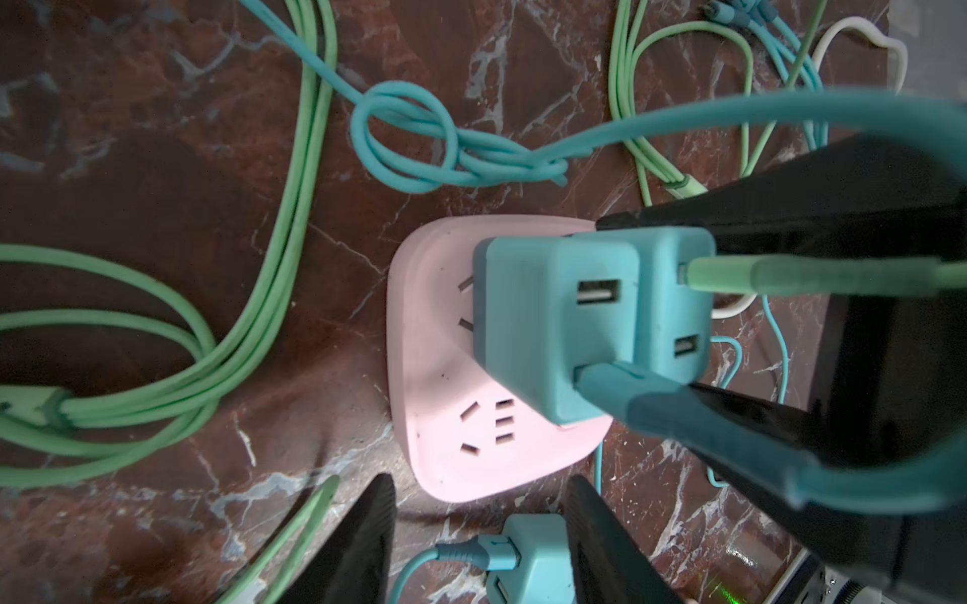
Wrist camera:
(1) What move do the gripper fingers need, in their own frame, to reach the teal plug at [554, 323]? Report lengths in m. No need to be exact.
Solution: Right: 0.02 m, up: 0.05 m, forward: 0.00 m
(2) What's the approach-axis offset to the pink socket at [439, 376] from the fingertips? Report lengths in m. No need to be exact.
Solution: Around 0.03 m
